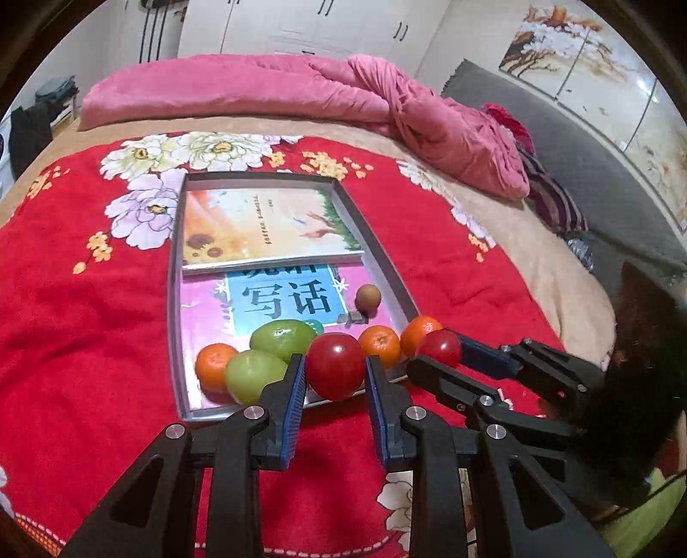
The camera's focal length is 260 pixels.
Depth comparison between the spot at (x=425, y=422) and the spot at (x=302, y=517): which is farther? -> spot at (x=302, y=517)
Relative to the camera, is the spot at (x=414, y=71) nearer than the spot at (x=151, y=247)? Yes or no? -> No
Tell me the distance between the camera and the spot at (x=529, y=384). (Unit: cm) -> 13
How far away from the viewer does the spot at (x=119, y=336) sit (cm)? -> 18
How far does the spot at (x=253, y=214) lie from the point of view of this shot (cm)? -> 30
